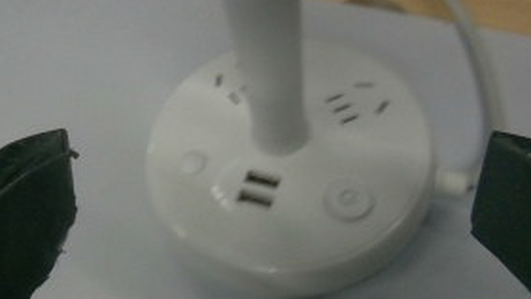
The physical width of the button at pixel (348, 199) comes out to 1.5 cm.
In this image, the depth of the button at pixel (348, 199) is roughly 14.6 cm.
